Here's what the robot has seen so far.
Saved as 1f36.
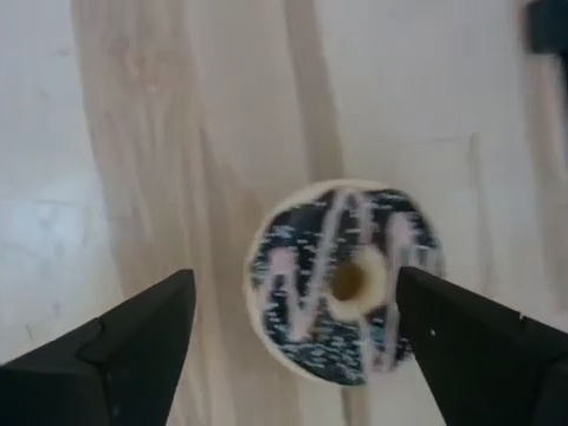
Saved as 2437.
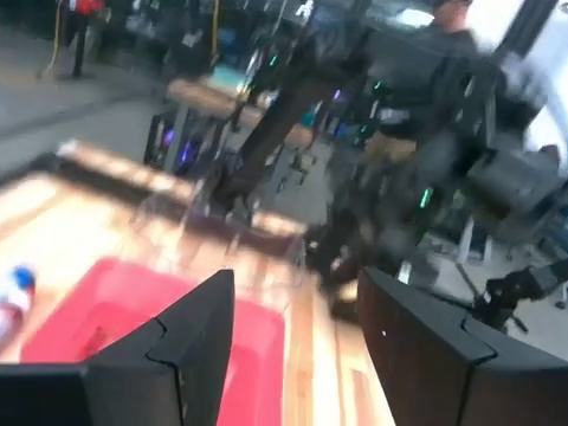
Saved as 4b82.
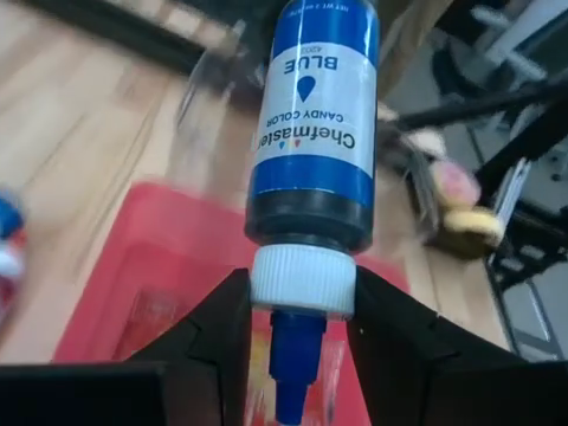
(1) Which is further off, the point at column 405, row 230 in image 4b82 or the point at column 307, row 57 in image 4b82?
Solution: point at column 405, row 230 in image 4b82
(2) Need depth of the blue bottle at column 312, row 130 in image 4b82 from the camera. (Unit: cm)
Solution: 10.0
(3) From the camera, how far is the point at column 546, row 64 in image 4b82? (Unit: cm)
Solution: 200.1
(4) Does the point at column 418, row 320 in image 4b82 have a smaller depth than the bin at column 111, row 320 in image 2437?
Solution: yes
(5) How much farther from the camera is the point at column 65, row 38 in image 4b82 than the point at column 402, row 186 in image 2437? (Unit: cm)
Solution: 7.8
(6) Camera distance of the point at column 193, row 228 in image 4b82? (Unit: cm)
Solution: 32.7
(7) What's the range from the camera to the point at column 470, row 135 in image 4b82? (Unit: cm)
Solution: 320.3
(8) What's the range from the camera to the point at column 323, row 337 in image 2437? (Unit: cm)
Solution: 61.4
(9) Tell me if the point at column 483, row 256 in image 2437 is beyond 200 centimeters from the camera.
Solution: yes
